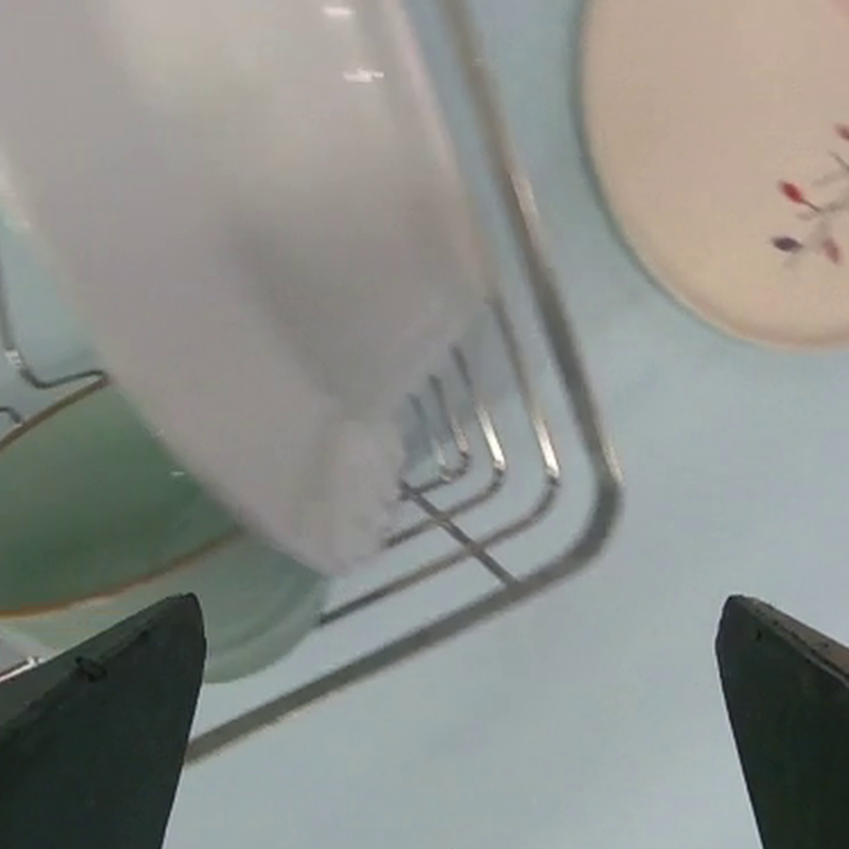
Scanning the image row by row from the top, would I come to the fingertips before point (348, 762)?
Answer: Yes.
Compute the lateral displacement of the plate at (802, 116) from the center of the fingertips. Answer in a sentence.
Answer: Relative to the jaws, the side-to-side position of the plate at (802, 116) is 139 mm right.
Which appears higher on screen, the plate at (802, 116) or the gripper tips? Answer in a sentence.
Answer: The plate at (802, 116) is higher in the image.
